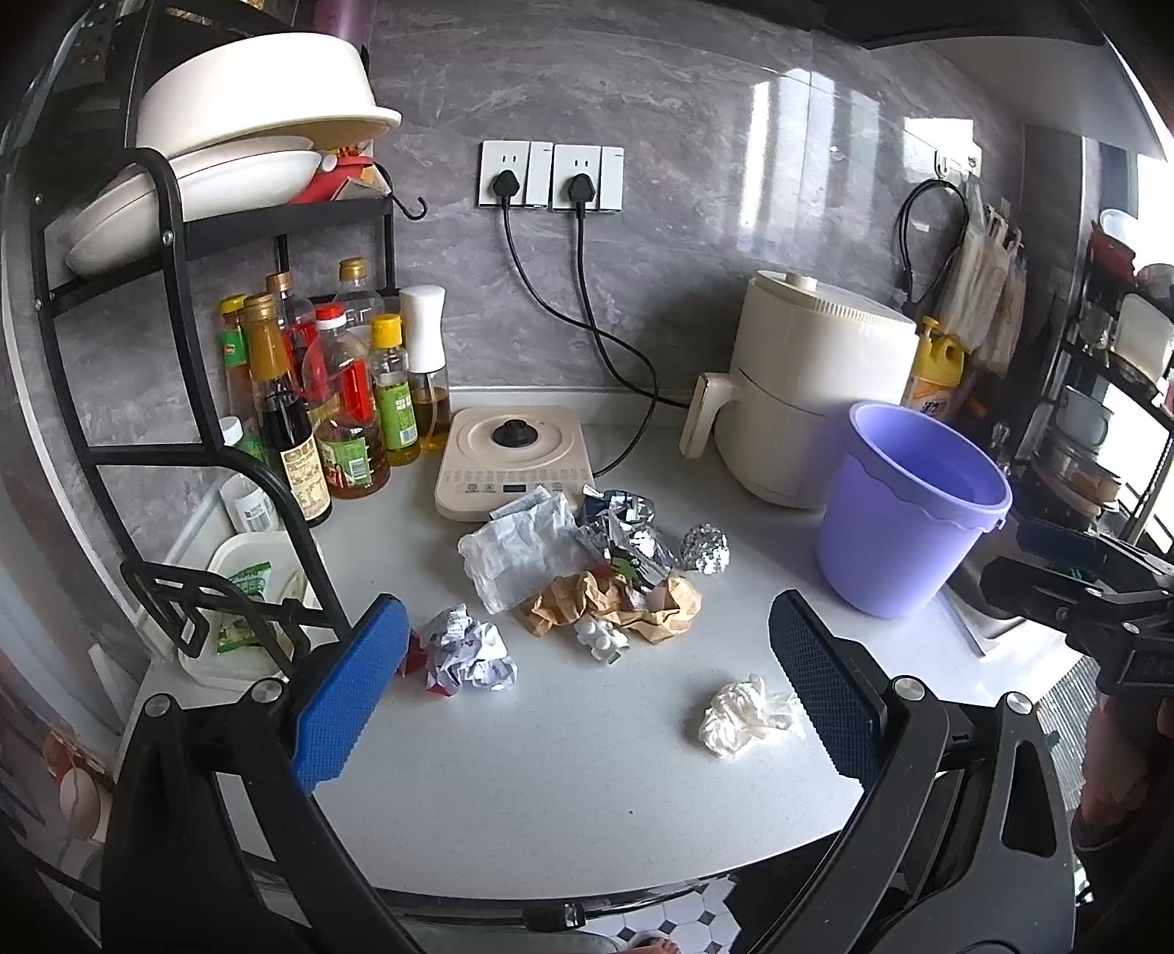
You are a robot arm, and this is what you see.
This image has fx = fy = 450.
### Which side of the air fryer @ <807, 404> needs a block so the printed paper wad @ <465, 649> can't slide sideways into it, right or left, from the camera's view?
left

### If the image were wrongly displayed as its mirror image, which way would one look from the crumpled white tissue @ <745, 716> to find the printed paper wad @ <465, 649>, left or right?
right

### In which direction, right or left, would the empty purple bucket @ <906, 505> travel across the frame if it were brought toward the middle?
left

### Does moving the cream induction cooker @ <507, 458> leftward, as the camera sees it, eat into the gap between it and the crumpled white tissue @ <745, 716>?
no

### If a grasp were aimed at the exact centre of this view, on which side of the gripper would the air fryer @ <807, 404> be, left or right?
right

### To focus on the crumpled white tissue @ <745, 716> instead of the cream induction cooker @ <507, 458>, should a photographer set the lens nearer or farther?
nearer

